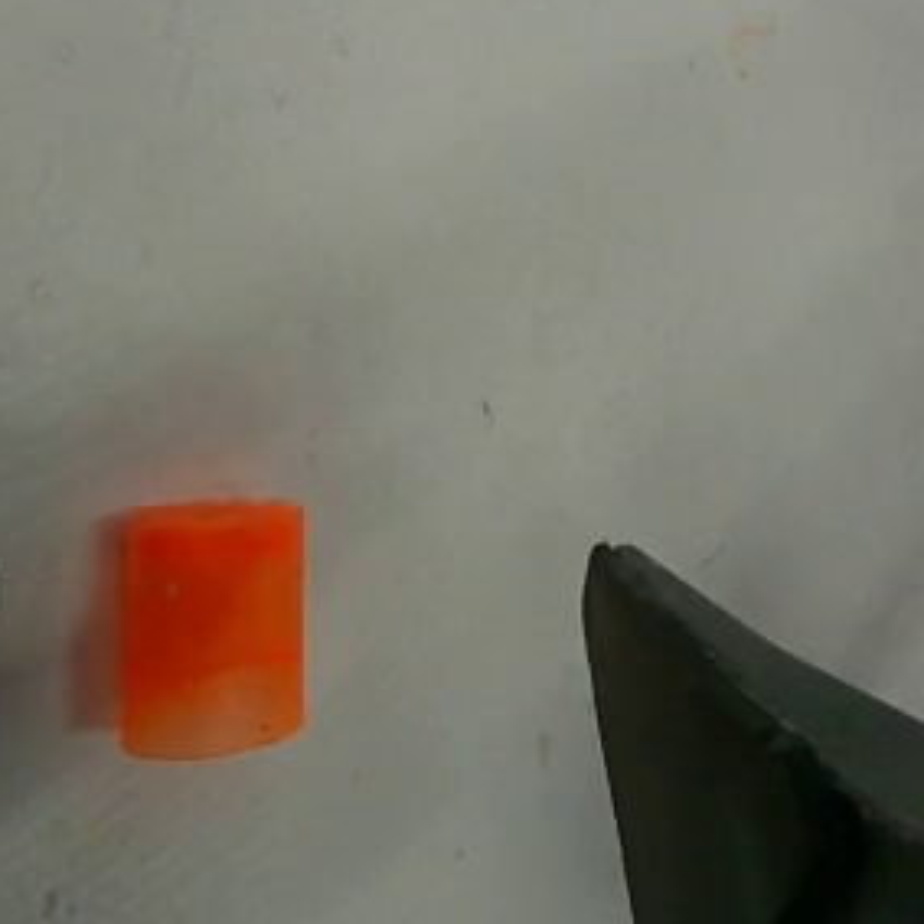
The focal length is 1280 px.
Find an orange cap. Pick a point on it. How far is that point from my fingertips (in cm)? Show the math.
Where the fingertips would meet: pixel (299, 570), depth: about 14.8 cm
Orange cap: pixel (207, 569), depth: about 16.3 cm
Forward = object depth - fingertip depth = 16.3 - 14.8 = 1.5 cm
Right of the fingertips: about -1.3 cm
Down from the fingertips: about 0.3 cm
Straight-line distance = sqrt(forward^2 + right^2 + down^2) = sqrt(1.5^2 + (-1.3)^2 + 0.3^2) = 2.0 cm
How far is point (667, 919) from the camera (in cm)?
11.6
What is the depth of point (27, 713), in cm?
15.8
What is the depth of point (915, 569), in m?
0.339
